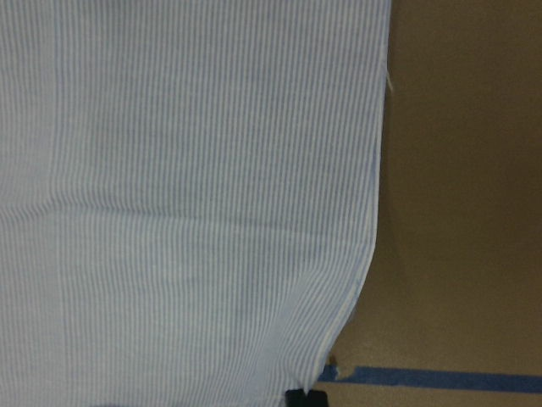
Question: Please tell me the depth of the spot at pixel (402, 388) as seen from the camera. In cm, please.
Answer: Depth: 20.3 centimeters.

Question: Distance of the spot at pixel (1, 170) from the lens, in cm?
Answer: Maybe 18.8 centimeters.

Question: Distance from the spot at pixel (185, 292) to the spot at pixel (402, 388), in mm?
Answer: Roughly 123 millimeters.

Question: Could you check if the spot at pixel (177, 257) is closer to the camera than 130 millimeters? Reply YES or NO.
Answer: NO

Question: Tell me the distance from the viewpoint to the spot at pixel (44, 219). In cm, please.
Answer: Maybe 19.5 centimeters.

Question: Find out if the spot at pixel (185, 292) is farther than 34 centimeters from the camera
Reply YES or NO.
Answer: NO

